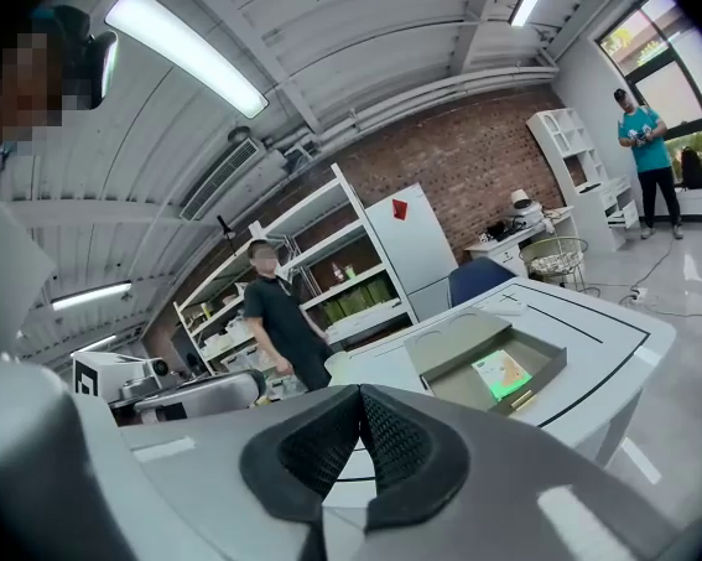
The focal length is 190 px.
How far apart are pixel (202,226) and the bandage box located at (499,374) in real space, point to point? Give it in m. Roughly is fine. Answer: Approximately 3.61 m
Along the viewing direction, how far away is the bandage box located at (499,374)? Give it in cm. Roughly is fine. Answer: Approximately 26 cm
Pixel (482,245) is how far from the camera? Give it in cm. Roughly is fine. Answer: Approximately 171 cm
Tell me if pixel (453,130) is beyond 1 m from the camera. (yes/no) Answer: Yes
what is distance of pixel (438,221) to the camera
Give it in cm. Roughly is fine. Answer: Approximately 204 cm
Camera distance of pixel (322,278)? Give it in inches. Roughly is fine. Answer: Approximately 93 in
